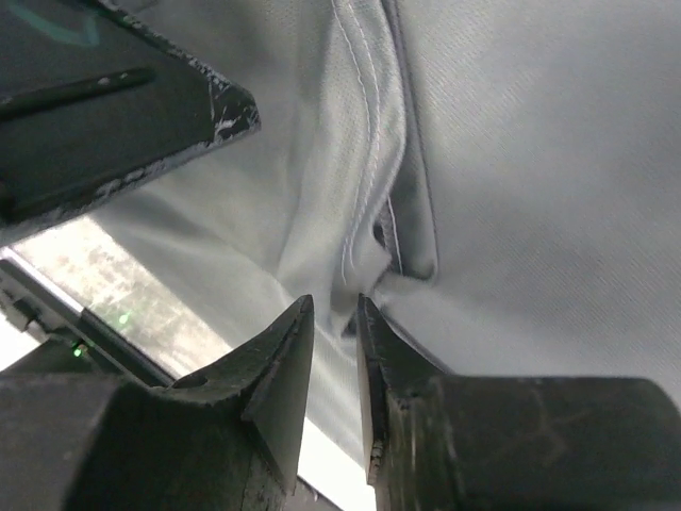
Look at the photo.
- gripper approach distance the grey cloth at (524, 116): 3.1 centimetres
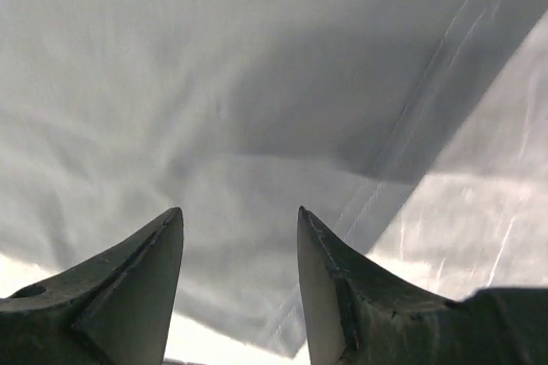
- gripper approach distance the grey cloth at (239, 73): 4.4 centimetres
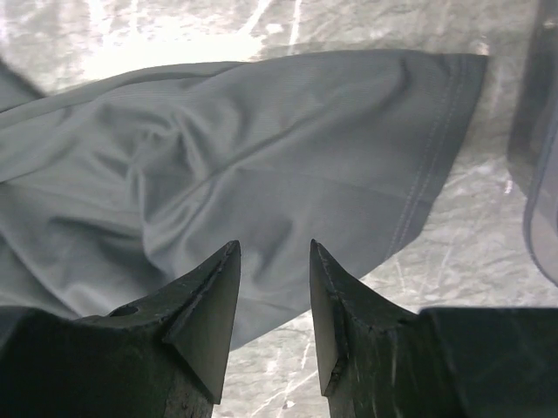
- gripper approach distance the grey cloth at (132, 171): 9.4 centimetres
